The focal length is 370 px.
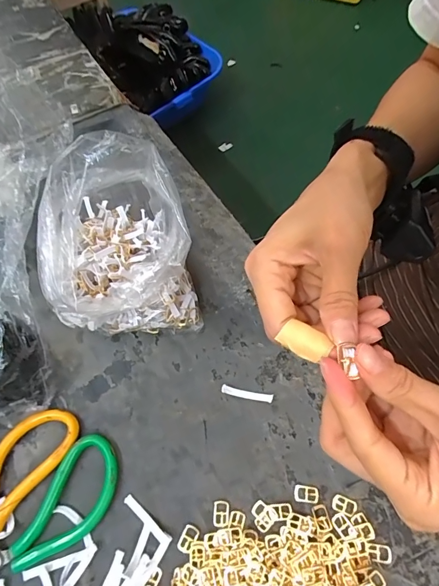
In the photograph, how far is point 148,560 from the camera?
0.918 feet

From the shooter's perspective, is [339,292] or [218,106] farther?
[218,106]

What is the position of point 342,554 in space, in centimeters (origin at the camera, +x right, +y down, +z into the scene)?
(9.1, 19.4, 27.9)

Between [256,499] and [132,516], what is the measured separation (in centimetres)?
9.9

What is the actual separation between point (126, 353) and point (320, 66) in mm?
1660

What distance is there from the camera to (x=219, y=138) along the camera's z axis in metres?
1.407

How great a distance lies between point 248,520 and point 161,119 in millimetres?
1255

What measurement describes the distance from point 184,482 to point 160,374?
0.092m

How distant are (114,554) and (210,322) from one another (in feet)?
0.656

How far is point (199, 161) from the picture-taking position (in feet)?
4.628

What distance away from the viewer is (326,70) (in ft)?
5.077

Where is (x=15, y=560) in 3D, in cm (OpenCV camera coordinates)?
(-15.4, 20.1, 28.1)

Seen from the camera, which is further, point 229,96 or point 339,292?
point 229,96

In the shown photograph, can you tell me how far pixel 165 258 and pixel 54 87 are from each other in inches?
13.21

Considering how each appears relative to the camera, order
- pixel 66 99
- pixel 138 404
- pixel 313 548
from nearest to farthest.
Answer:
pixel 313 548
pixel 138 404
pixel 66 99

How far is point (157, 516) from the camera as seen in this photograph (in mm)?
295

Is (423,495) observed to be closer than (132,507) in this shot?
Yes

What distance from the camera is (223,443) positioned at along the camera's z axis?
0.318m

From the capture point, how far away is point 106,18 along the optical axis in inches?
51.72

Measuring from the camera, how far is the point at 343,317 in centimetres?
19.8

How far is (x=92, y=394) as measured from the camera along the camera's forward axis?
33.8 cm

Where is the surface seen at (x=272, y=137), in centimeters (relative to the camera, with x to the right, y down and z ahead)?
(21.0, -62.0, 148.8)

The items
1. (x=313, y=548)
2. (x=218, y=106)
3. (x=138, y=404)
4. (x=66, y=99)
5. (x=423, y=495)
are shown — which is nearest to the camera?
(x=423, y=495)
